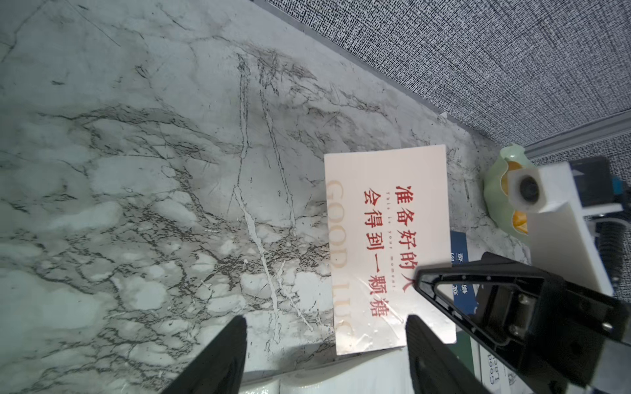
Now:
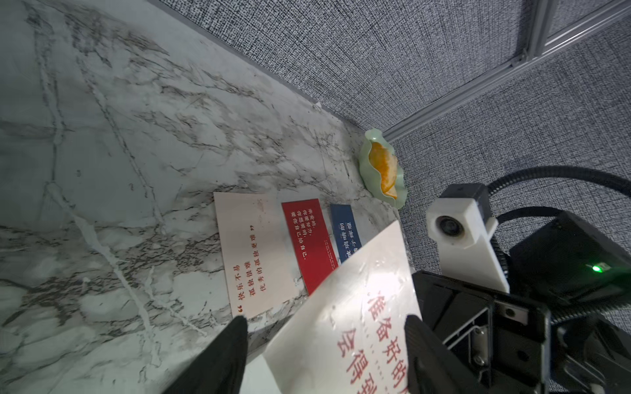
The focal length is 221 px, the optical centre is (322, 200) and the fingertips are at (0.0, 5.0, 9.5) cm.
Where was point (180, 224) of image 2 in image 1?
[306, 229]
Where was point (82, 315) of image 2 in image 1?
[240, 287]
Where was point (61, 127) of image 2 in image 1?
[246, 145]
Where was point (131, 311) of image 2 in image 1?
[267, 293]
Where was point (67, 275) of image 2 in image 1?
[237, 255]
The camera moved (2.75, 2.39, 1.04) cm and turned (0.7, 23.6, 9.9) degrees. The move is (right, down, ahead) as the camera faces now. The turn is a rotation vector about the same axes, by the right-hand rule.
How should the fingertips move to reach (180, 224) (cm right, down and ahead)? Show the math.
In image 1: (306, 229)
Lens distortion: small
Corrected for the turn = (306, 229) rotated by (-0.7, -23.6, -9.9) degrees = (213, 247)
Disparity in x = 213 − 180 = 33 px
Pixels from centre = 213 − 322 = -109 px
Depth = (focal length × move right − pixels from centre × move ahead) ÷ disparity = (221 × 2.75 − (-109) × 1.04) ÷ 33 = (607.75 − (-113.36)) ÷ 33 = 721.11 ÷ 33 = 21.9 cm
Right of the camera ≈ -14.2 cm
Down from the camera ≈ 2.2 cm
From the fingertips = (right, down, depth) − fingertips = (-14.2, 2.2, 21.9) − (0.0, 5.0, 9.5) = (-14.2, -2.8, 12.4) cm
If I closed now, would that point be between the fingertips? no
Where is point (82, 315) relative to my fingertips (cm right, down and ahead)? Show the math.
In image 1: (240, 287)
Lens distortion: small
Corrected for the turn = (240, 287) rotated by (-0.7, -23.6, -9.9) degrees = (133, 341)
Disparity in x = 133 − 82 = 51 px
Pixels from centre = 133 − 322 = -189 px
Depth = (focal length × move right − pixels from centre × move ahead) ÷ disparity = (221 × 2.75 − (-189) × 1.04) ÷ 51 = (607.75 − (-196.56)) ÷ 51 = 804.31 ÷ 51 = 15.8 cm
Right of the camera ≈ -17.3 cm
Down from the camera ≈ 7.7 cm
From the fingertips = (right, down, depth) − fingertips = (-17.3, 7.7, 15.8) − (0.0, 5.0, 9.5) = (-17.3, 2.7, 6.3) cm
If I closed now, would that point be between the fingertips? no
